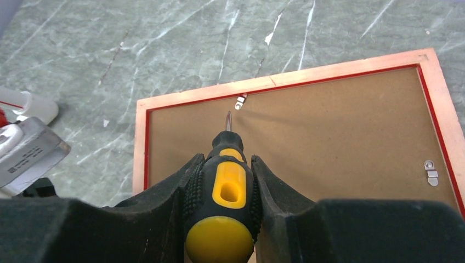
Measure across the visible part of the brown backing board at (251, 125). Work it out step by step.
Physical size ~ 31.3 cm
Edge pixels: (149, 119), (437, 138)
Size in the image = sqrt((437 - 149)**2 + (138 - 119)**2) = 289 px
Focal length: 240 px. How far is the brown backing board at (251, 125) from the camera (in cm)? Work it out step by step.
Distance from the camera = focal length * physical size / size in the image = 240 * 31.3 / 289 = 26.0 cm
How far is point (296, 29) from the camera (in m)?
0.29
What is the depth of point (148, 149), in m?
0.29
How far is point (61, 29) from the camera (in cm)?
41.0
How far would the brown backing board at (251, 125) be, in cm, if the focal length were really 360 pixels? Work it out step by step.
Distance from the camera = focal length * physical size / size in the image = 360 * 31.3 / 289 = 39.0 cm
